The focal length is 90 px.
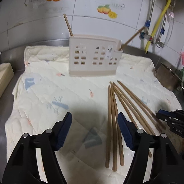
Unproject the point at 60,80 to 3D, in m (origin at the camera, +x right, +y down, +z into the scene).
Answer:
(-0.107, -0.039, 0.279)

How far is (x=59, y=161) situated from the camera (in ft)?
0.380

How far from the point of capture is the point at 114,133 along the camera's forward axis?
0.573ft

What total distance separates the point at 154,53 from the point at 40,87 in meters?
0.684

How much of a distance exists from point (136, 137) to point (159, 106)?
0.907ft

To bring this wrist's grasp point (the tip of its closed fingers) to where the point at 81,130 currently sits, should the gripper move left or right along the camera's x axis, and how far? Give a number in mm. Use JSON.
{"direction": "left", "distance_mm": 27}

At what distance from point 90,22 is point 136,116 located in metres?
0.400

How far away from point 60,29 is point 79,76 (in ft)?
0.753

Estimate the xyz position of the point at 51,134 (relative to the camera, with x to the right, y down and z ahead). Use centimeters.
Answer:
(-3.7, 4.0, 6.8)

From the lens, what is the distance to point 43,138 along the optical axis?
0.060 m

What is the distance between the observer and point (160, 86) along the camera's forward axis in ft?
1.178

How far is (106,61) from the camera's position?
29.0cm

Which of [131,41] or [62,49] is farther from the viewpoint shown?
[131,41]

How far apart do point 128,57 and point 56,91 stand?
40.6cm

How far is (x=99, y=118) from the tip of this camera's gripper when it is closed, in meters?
0.078

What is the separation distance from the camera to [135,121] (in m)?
0.203

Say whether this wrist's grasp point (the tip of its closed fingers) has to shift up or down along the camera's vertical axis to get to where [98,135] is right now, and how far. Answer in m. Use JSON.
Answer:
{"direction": "down", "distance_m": 0.059}

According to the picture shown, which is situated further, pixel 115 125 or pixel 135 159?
pixel 115 125

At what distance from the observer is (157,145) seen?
2.05 inches

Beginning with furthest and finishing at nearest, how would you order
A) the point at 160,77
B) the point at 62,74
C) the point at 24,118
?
the point at 160,77, the point at 62,74, the point at 24,118

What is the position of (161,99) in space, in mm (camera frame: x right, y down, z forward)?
(290, 32, 280)

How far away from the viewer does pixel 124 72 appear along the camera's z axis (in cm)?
38.2

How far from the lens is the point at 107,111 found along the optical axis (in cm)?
21.8

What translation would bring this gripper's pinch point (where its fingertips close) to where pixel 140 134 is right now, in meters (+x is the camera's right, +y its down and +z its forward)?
(0.042, 0.007, -0.065)

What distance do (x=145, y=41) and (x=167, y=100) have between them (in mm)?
372

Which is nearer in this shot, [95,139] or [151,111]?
[95,139]

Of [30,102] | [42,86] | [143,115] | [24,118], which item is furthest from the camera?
[42,86]
